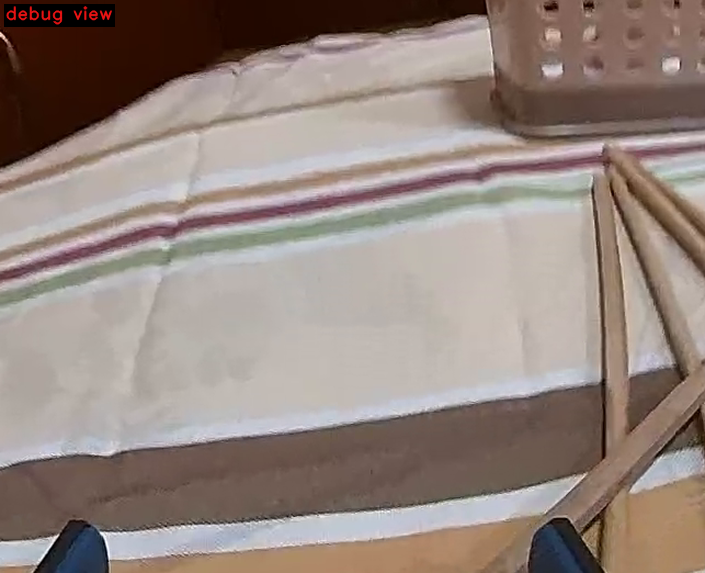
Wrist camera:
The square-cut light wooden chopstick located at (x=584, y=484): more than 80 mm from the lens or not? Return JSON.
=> {"answer": true}
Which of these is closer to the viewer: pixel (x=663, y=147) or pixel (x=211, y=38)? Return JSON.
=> {"answer": "pixel (x=663, y=147)"}
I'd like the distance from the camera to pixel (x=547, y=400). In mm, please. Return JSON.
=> {"answer_mm": 172}
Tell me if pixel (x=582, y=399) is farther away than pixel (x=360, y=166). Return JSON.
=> {"answer": false}
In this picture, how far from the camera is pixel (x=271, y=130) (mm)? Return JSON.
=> {"answer_mm": 346}
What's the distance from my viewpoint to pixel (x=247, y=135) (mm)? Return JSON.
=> {"answer_mm": 348}
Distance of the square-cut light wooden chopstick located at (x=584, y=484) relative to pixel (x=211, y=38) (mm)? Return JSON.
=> {"answer_mm": 929}
